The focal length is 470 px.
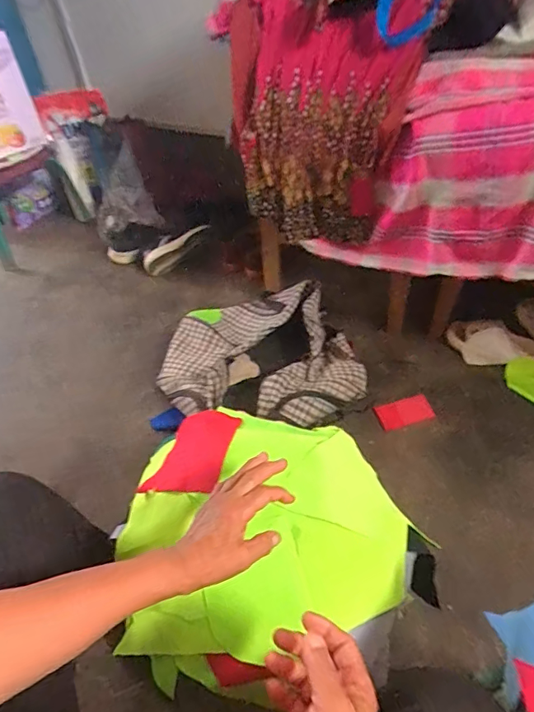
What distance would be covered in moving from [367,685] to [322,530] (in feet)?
0.68

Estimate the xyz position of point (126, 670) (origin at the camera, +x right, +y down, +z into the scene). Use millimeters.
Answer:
(-233, 521, 773)

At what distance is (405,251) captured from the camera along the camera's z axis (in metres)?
0.95

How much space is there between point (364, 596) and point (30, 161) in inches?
51.64

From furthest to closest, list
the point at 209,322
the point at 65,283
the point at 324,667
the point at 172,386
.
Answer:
1. the point at 65,283
2. the point at 209,322
3. the point at 172,386
4. the point at 324,667

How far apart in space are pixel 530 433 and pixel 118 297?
1.10m

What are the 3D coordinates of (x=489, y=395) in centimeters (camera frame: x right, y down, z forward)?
(51.5, 9.2, 107.7)

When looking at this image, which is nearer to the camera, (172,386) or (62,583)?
(62,583)

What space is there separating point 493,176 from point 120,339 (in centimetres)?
94.3

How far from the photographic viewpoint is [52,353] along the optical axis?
4.094 ft

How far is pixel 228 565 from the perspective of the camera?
0.45 meters

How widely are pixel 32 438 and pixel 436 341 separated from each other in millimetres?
1003

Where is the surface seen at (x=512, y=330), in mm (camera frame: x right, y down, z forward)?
(609, -62, 1155)

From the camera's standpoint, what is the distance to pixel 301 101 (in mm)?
877

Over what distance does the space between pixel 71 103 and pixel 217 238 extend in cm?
51.6

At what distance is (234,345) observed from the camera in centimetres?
112.0

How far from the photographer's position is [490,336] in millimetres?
1137

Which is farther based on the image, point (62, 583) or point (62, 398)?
point (62, 398)

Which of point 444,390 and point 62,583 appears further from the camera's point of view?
point 444,390

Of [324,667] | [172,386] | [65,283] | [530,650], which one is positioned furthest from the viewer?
[65,283]

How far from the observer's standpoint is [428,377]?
1.14m

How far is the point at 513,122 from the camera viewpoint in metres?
0.75

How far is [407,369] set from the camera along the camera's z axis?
116.5 cm
